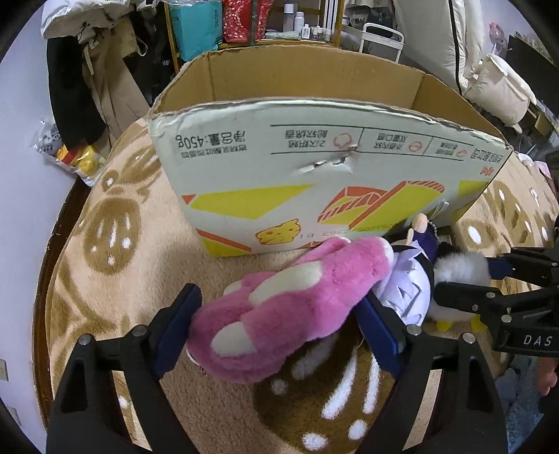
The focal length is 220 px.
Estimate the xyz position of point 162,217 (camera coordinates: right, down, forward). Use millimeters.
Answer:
(-109, -10, 184)

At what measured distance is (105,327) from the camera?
12.9 centimetres

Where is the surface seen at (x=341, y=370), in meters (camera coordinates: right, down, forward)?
(0.044, 0.096, 0.117)

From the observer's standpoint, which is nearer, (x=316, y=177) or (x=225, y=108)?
(x=225, y=108)

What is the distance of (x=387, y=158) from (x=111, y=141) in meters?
0.99

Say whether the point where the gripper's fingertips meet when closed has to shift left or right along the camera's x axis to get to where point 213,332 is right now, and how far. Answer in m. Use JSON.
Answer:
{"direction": "left", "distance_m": 0.028}

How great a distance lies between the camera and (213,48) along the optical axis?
58.8 centimetres

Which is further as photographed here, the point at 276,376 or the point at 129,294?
the point at 129,294

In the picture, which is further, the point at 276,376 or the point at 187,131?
the point at 276,376

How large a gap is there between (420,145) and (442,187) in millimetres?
54

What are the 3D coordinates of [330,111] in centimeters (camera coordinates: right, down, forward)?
(1.9, -4.0, 6.5)

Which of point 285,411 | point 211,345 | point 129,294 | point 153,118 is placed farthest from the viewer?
point 129,294

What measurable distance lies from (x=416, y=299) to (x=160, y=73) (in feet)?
3.57

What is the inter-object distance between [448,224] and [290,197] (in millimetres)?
175

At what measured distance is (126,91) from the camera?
21.93 inches

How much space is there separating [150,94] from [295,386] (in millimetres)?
1071

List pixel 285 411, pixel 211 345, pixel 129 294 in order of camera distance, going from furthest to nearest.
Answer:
pixel 129 294 → pixel 285 411 → pixel 211 345

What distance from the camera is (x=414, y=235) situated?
12.1 cm

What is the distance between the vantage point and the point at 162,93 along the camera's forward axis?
72 millimetres

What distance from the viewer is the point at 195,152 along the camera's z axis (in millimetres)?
73

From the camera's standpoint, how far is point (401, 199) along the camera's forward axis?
0.12 metres

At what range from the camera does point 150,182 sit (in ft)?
0.69

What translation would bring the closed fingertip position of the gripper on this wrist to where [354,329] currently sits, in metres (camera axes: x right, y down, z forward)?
(0.054, 0.036, 0.000)

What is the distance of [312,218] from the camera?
0.12 meters

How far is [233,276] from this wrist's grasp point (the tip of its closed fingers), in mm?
37

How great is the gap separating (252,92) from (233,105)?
0.485 ft

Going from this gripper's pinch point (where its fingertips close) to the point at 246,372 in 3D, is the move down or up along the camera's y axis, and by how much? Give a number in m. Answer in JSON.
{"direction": "down", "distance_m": 0.031}
